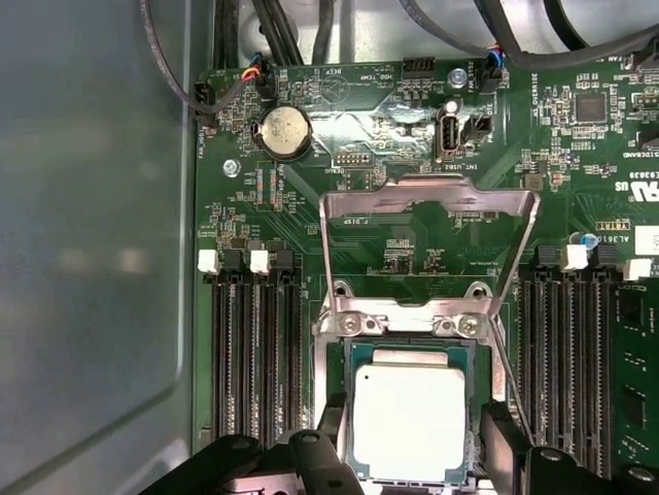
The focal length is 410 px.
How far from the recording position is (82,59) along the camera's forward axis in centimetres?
11.0

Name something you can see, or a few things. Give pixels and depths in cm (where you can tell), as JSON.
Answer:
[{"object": "cpu cover", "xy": [427, 197]}, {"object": "motherboard", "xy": [340, 93], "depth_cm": 17.0}, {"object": "round coin battery", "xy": [284, 133], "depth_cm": 16.6}, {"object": "thin metal lever", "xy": [513, 372], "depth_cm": 15.8}]

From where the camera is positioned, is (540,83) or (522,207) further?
(540,83)

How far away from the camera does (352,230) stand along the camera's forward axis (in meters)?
0.168

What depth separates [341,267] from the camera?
6.61 inches

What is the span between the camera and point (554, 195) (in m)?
0.160

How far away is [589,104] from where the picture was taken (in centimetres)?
15.9

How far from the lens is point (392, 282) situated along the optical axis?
0.165 meters

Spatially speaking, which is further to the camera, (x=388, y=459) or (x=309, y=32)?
(x=309, y=32)

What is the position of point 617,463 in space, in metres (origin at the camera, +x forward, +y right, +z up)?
(0.150, 0.108, -0.077)

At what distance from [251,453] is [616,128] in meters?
0.175

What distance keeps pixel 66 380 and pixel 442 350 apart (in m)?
0.124

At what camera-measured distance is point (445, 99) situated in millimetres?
165

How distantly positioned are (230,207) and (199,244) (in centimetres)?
2.1

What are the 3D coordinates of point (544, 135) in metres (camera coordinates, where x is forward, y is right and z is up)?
(0.161, 0.086, 0.048)

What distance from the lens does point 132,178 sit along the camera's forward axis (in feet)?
0.439

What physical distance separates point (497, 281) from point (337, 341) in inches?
2.69

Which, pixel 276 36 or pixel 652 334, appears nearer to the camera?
pixel 652 334
